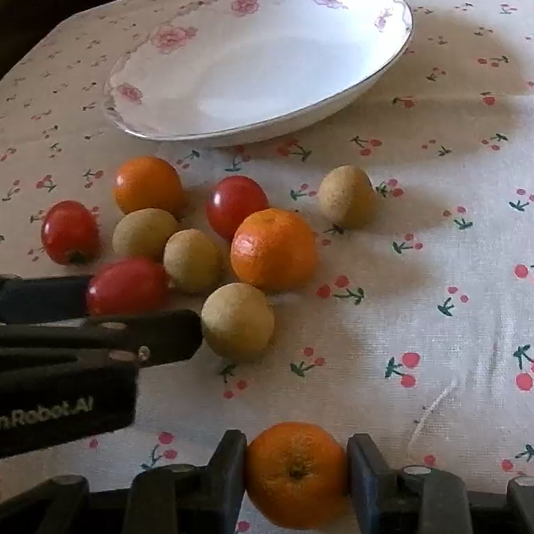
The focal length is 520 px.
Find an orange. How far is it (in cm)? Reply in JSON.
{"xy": [295, 470], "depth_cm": 13.1}
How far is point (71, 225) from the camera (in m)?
0.23
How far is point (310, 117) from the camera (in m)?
0.23
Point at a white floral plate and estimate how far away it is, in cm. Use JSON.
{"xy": [261, 61], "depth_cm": 30.0}
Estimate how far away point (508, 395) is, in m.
0.17
